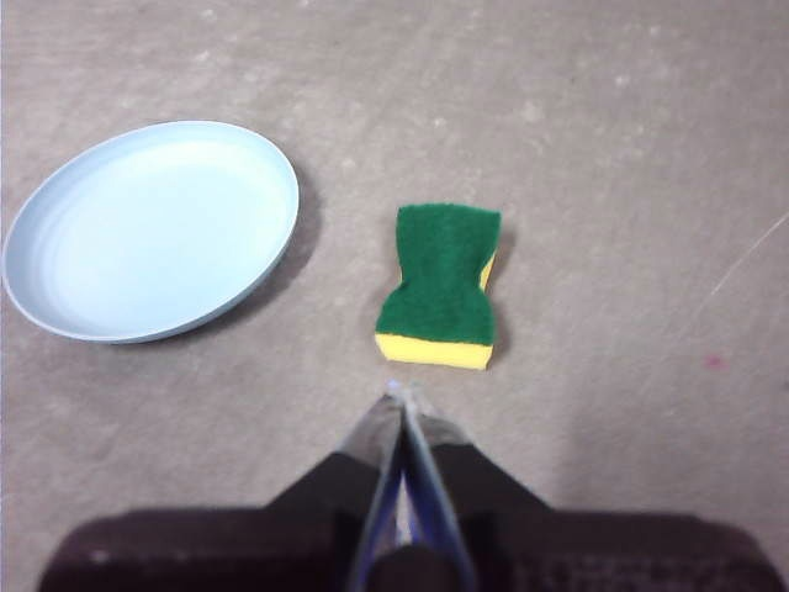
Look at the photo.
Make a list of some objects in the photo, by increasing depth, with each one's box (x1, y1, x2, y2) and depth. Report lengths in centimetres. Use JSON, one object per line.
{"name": "green and yellow sponge", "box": [376, 204, 501, 369], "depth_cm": 31.6}
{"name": "light blue plate", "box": [2, 121, 298, 343], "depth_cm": 40.1}

